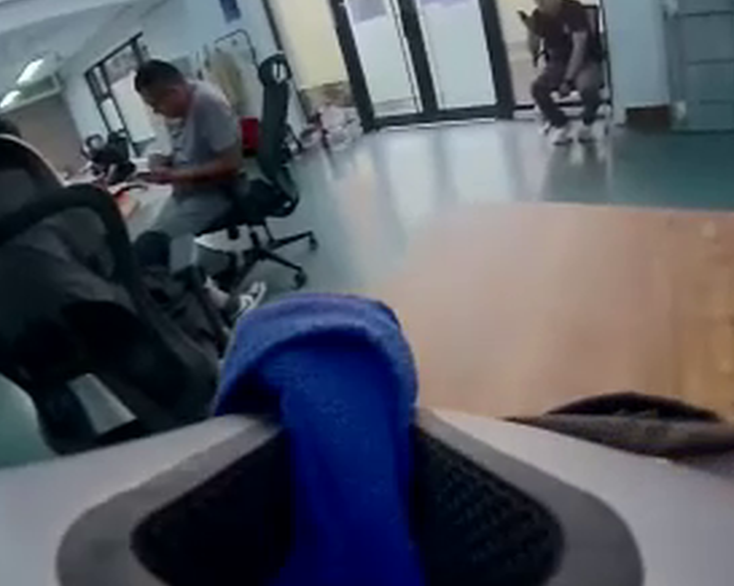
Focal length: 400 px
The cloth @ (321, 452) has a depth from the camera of 9.3 centimetres.
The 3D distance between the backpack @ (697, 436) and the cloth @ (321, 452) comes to 29.7 centimetres.
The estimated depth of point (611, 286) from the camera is 46.6 centimetres.
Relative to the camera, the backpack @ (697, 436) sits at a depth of 24.7 centimetres.
